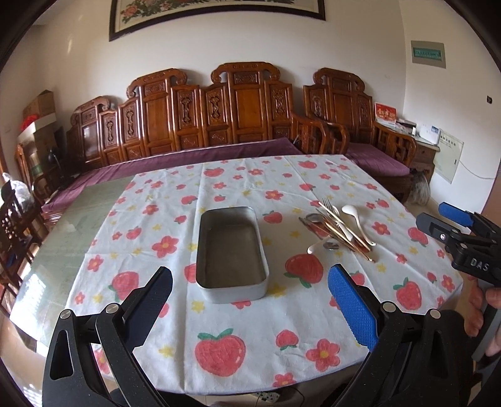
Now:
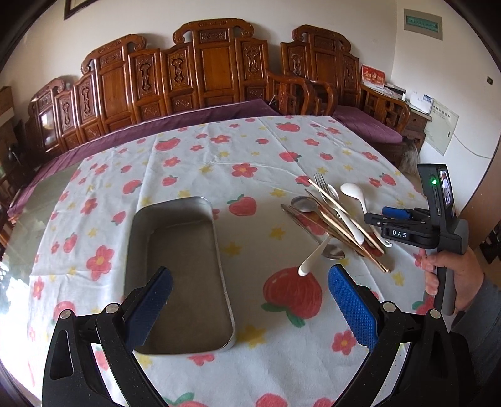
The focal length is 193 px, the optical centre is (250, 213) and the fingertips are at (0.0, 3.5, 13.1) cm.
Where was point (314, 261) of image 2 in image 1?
[317, 247]
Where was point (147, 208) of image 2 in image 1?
[209, 211]
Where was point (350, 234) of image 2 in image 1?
[345, 237]
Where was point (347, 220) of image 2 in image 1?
[343, 228]
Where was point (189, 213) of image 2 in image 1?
[239, 217]
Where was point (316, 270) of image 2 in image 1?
[318, 255]
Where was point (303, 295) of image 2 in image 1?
[311, 269]
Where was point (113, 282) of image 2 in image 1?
[179, 258]
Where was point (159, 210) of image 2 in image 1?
[218, 214]
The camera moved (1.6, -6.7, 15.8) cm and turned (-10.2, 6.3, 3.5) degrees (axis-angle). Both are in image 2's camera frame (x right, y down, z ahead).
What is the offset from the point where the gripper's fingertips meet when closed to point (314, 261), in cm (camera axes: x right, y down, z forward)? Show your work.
In image 1: (317, 247)
Lens distortion: small
Corrected for the turn = (317, 247) rotated by (10.2, -6.3, -3.5) degrees = (294, 208)
Parallax in y = 208 − 261 = -53 px
Pixels from centre = 208 − 213 = -5 px
Depth = (focal length × move down − pixels from centre × move ahead) ÷ parallax = (193 × (-6.7) − (-5) × 15.8) ÷ (-53) = (-1293.1 − (-79)) ÷ (-53) = -1214.1 ÷ (-53) = 22.9 cm
Right of the camera ≈ 8.1 cm
Down from the camera ≈ 6.1 cm
Offset = (right, down, depth) − fingertips = (8.1, 6.1, 22.9) − (0.0, 3.5, 13.1) = (8.1, 2.6, 9.8) cm
Between the fingers? no
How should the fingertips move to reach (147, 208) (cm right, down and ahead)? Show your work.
In image 1: (209, 211)
Lens distortion: too large to triangulate
Estimated depth ≈ 26.4 cm
Right of the camera ≈ -15.7 cm
Down from the camera ≈ -0.8 cm
Offset = (right, down, depth) − fingertips = (-15.7, -0.8, 26.4) − (0.0, 3.5, 13.1) = (-15.7, -4.3, 13.3) cm
Between the fingers? no
